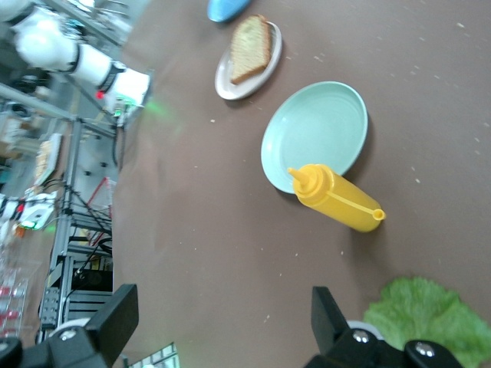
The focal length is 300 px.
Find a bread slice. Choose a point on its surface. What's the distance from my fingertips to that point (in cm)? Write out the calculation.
Where the fingertips would meet: at (228, 293), depth: about 16.4 cm
Bread slice: at (251, 38), depth: about 67.9 cm
Ahead = object depth - fingertip depth = 67.9 - 16.4 = 51.5 cm
Right of the fingertips: about 1.9 cm
Down from the fingertips: about -39.7 cm
Total distance = sqrt(ahead^2 + right^2 + down^2) = sqrt(51.5^2 + 1.9^2 + (-39.7)^2) = 65.1 cm
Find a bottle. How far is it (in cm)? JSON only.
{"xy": [319, 188], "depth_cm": 29.5}
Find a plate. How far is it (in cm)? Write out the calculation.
Location: (319, 126)
Opposite edges: (260, 154), (366, 115)
Apparent size = sqrt((366 - 260)^2 + (154 - 115)^2) = 113 px
Physical size: about 19.6 cm
Distance = focal length * physical size / apparent size = 300 * 19.6 / 113 = 52.0 cm
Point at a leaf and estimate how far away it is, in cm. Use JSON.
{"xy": [415, 310], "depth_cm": 32.9}
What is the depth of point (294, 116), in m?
0.546
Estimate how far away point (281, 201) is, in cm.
52.0
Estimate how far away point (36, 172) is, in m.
1.897
